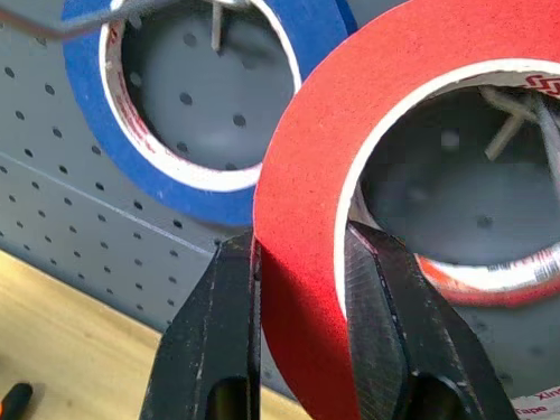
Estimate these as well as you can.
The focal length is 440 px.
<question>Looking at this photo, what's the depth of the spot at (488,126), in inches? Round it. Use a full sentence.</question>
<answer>Measured from the camera, the spot at (488,126) is 5 inches away.</answer>
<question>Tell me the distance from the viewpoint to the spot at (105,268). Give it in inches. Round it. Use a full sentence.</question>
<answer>In camera coordinates, the spot at (105,268) has a depth of 11 inches.</answer>
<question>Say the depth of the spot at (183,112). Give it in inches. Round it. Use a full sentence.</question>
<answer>From the viewpoint of this photo, the spot at (183,112) is 7 inches away.</answer>
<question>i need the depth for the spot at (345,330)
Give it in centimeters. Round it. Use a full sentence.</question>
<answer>In camera coordinates, the spot at (345,330) has a depth of 9 centimeters.</answer>
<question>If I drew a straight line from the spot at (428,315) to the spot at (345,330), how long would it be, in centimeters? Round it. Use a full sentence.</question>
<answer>A string stretched from the spot at (428,315) to the spot at (345,330) would measure 3 centimeters.</answer>
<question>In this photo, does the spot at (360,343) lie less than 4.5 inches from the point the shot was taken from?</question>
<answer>yes</answer>
